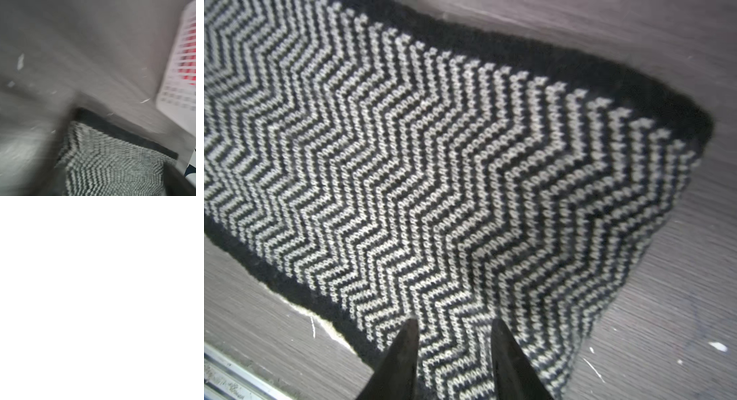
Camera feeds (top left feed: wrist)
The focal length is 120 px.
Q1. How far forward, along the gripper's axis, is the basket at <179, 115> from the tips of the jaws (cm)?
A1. 10.6 cm forward.

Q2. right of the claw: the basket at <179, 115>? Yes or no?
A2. yes

